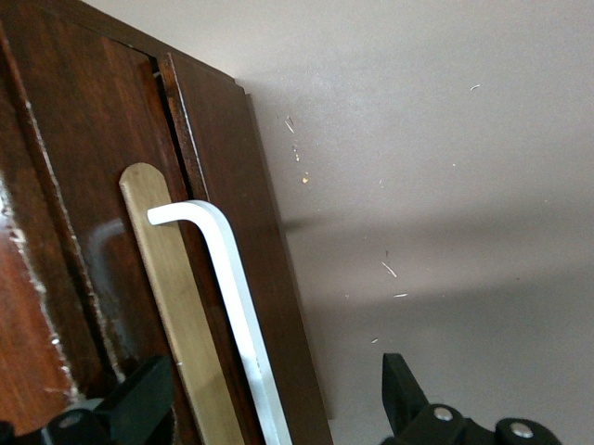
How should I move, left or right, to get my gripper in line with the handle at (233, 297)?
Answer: From what I can see, left.
